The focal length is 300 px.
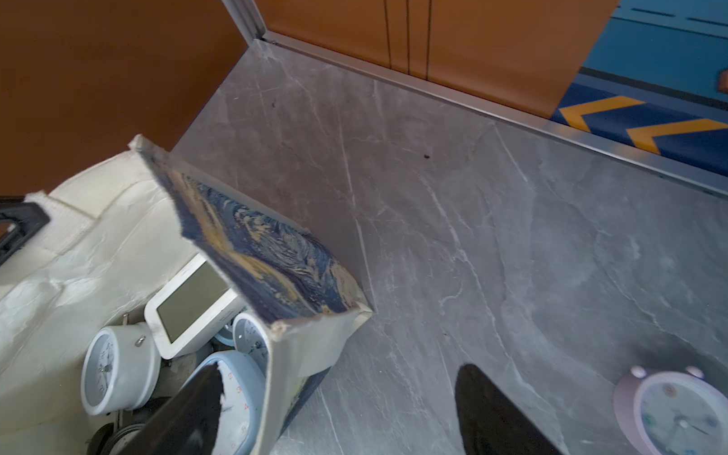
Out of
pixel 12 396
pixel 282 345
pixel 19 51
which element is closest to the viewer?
pixel 282 345

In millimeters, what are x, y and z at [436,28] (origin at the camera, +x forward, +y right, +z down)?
(446, 106, -277)

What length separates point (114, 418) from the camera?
325 millimetres

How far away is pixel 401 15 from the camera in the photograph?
45.5 cm

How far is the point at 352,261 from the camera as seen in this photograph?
1.461ft

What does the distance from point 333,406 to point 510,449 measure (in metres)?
0.37

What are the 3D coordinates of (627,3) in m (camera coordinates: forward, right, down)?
(0.318, 0.265, -0.212)

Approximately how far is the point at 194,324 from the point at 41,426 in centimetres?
20.2

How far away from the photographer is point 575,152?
0.44 metres

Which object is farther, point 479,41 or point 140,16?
point 140,16

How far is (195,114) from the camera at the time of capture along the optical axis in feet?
2.05

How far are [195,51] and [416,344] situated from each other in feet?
2.12

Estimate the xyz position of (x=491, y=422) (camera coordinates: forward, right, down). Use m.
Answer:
(0.080, 0.031, 0.045)

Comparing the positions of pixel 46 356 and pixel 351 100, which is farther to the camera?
pixel 351 100

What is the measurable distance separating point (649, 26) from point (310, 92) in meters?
0.46

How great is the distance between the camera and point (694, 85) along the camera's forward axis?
1.160ft

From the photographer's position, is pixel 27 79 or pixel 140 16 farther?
pixel 140 16

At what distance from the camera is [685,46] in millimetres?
327

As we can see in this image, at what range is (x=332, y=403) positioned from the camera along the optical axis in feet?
1.30

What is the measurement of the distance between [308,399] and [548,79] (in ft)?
1.69

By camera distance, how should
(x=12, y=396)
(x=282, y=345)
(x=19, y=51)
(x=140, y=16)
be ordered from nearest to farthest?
(x=282, y=345), (x=12, y=396), (x=19, y=51), (x=140, y=16)

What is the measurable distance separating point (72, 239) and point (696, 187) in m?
0.65

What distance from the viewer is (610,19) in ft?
1.10
